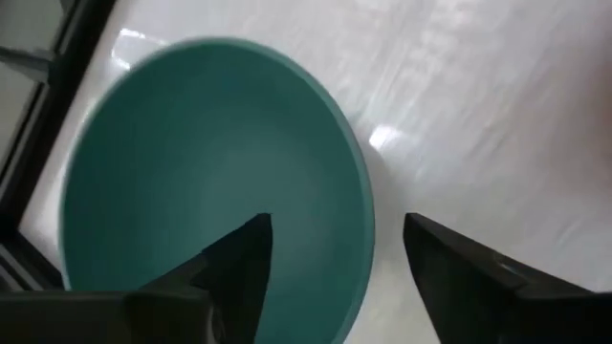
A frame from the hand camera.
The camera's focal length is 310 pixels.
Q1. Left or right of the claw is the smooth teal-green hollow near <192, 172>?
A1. Left

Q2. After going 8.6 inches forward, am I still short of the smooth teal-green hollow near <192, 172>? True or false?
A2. False

